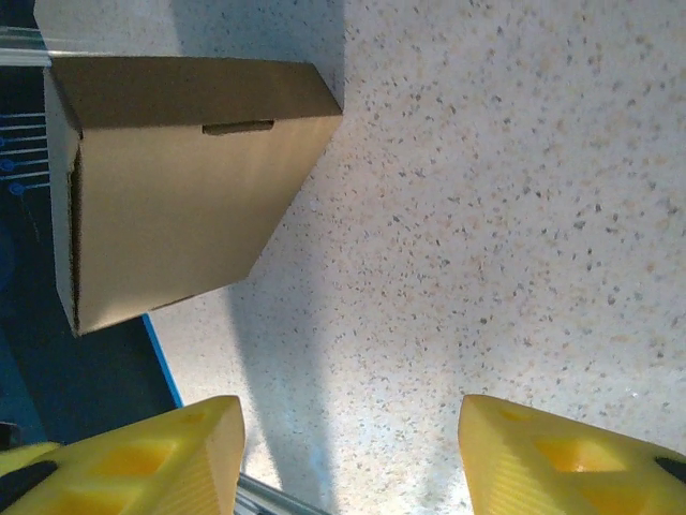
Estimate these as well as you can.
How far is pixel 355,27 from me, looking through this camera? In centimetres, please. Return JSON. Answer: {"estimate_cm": 22.5}
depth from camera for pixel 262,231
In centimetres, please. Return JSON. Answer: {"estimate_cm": 32.1}
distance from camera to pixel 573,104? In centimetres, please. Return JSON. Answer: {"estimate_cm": 16.4}
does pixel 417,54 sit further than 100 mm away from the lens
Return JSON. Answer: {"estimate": true}
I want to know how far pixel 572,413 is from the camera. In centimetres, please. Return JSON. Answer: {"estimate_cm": 20.2}
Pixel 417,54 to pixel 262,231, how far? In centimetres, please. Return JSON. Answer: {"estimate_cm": 17.2}
